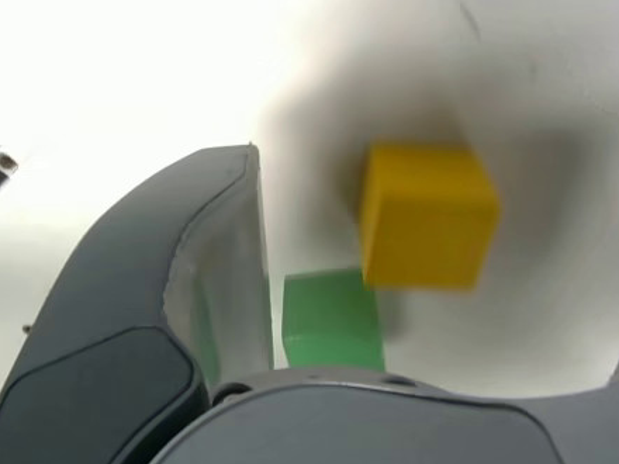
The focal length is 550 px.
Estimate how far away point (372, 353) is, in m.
0.22
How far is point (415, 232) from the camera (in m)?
0.19
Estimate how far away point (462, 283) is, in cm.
19.8
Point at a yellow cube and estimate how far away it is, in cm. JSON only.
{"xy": [431, 197], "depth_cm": 18.2}
